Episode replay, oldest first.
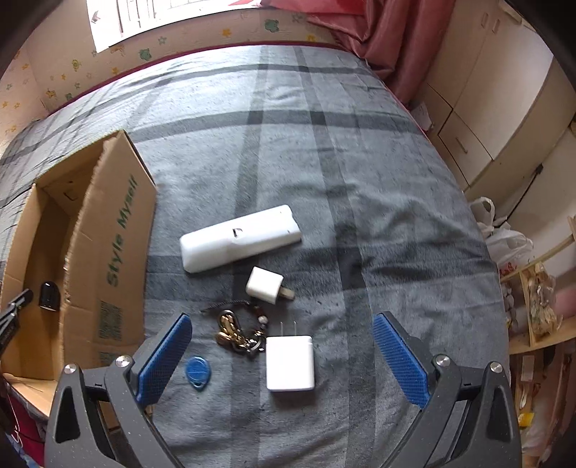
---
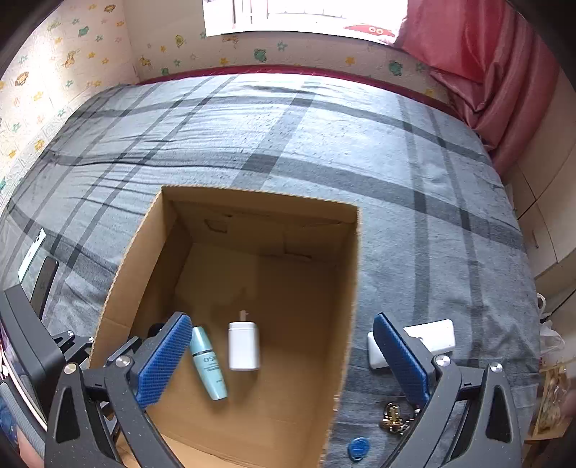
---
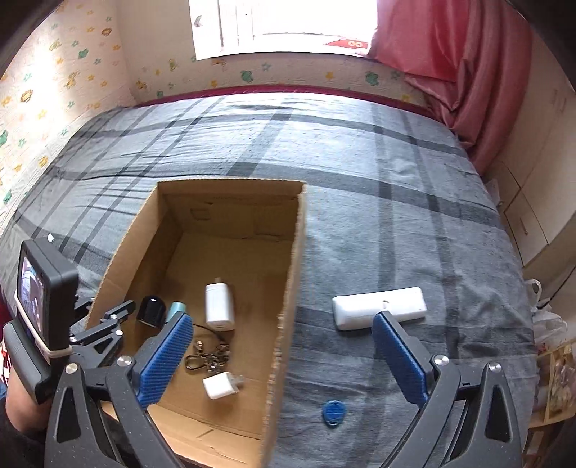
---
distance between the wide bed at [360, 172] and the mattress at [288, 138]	8.6 inches
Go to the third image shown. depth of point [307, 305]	11.1 inches
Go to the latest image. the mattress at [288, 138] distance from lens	20.9 inches
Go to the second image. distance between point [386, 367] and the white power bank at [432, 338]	2.8 inches
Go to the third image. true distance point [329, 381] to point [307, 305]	4.1 inches
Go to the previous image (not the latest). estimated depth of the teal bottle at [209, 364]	8.1 inches
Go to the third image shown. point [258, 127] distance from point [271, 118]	2.6 inches
